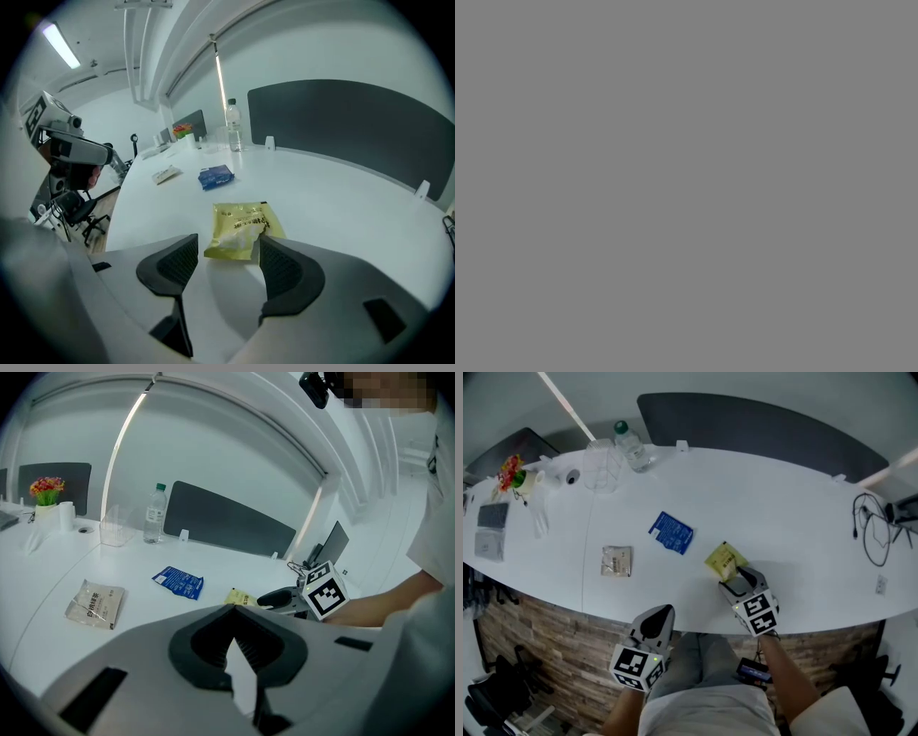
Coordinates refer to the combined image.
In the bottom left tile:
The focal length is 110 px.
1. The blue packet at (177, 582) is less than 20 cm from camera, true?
No
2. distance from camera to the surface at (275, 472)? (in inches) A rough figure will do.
30 in
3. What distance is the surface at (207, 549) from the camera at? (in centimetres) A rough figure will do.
53 cm
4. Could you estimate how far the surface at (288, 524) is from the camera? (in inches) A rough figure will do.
40 in
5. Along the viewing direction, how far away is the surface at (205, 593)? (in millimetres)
284 mm
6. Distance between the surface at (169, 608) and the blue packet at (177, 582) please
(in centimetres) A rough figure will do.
8 cm
